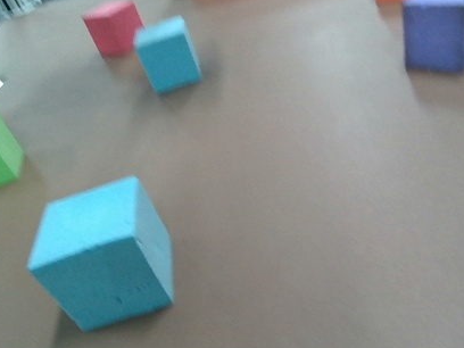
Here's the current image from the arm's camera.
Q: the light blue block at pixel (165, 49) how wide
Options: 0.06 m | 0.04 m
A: 0.06 m
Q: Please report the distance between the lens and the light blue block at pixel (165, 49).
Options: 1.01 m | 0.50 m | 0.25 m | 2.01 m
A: 0.50 m
